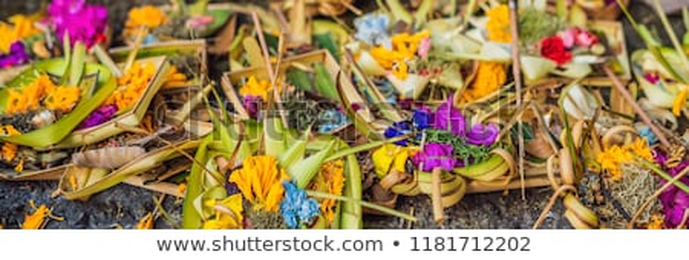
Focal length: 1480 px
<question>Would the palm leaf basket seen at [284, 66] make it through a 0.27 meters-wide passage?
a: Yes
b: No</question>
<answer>a: Yes</answer>
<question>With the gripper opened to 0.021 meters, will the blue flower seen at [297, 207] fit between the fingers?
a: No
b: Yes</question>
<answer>a: No</answer>
